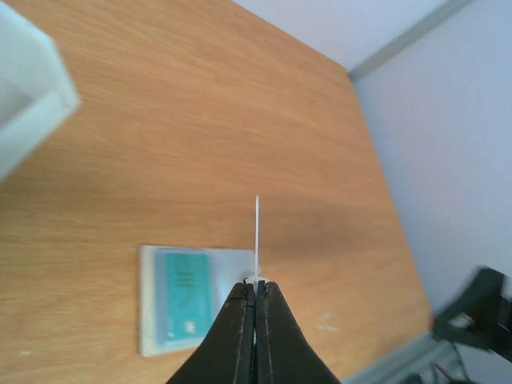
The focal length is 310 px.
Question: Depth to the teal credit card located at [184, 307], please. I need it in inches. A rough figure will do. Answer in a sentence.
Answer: The z-distance from the camera to the teal credit card located at [184, 307] is 12 inches.

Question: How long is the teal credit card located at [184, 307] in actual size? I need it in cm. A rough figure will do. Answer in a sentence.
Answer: The longest measurement of the teal credit card located at [184, 307] is around 9 centimetres.

